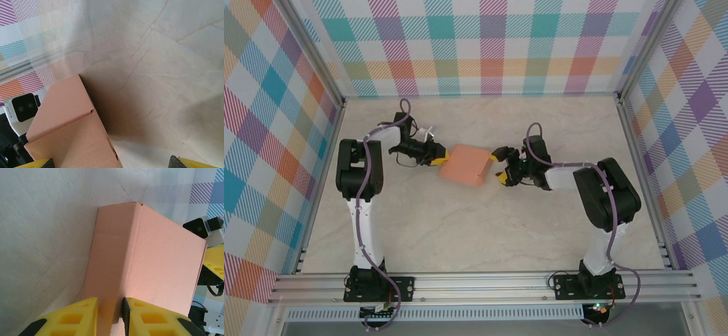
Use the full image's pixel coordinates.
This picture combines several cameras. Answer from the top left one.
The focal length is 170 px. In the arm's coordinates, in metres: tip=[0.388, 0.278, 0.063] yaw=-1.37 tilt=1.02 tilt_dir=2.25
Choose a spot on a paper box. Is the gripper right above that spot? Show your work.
Paper box: at (81, 158)
Spot straight below the gripper: (173, 122)
Gap right in the picture ≈ -0.015 m
Gap up in the picture ≈ -0.002 m
Picture right, in the arm's axes = (cos(yaw), sin(yaw)) = (cos(-1.37), sin(-1.37)) = (0.199, -0.980)
Picture up, in the arm's axes = (-sin(yaw), cos(yaw)) = (0.980, 0.199)
Move = gap right · picture right + gap up · picture up = -0.015 · (0.199, -0.980) + (-0.002) · (0.980, 0.199) = (-0.005, 0.014) m
Goal = tip + move = (0.388, 0.278) + (-0.005, 0.014) = (0.383, 0.292) m
Distance to move = √((-0.005)² + 0.014²) = 0.015 m
Lined up (within 0.02 m)? 0.015 < 0.02, so yes
